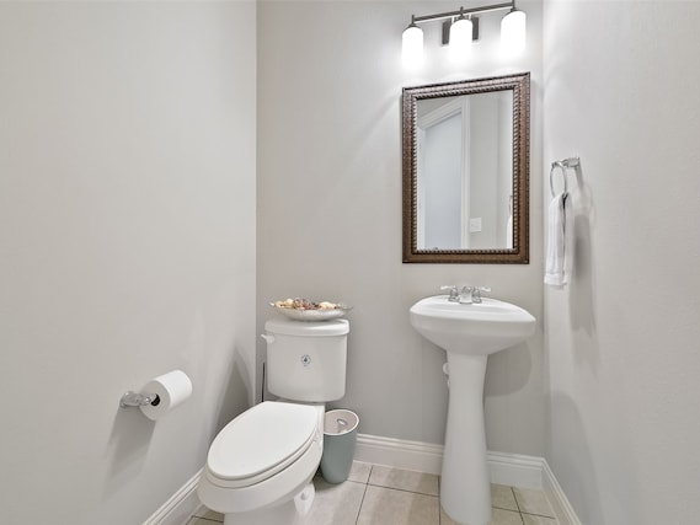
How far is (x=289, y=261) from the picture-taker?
5.64 feet

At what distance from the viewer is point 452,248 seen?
1.49 metres

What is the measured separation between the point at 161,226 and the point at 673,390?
152 centimetres

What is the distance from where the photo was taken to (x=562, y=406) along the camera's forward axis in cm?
118

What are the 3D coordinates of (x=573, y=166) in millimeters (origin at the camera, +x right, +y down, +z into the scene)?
(795, -340, 1061)

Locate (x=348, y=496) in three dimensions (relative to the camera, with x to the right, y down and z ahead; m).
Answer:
(0.00, 1.03, 1.36)

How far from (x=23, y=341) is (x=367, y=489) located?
4.43 feet

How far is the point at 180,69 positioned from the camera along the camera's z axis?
4.07 ft

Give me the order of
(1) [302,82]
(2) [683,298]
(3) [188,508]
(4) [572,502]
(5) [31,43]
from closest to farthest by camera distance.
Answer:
1. (2) [683,298]
2. (5) [31,43]
3. (4) [572,502]
4. (3) [188,508]
5. (1) [302,82]

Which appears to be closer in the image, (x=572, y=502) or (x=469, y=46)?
(x=572, y=502)

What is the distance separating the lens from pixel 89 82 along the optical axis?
0.92m

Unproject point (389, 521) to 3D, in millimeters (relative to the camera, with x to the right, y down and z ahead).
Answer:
(159, 1025, 1217)

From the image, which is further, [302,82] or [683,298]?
[302,82]

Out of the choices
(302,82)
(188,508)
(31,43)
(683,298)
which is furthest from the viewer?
(302,82)

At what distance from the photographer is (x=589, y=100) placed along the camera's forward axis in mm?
979

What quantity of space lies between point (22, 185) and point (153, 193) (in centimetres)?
36

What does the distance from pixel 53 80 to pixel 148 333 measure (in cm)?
78

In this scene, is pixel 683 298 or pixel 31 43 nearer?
pixel 683 298

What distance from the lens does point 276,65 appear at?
5.67ft

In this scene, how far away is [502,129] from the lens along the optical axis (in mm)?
1439

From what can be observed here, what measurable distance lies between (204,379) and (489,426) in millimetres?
1327

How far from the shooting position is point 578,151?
3.44ft

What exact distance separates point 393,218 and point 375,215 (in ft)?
0.29
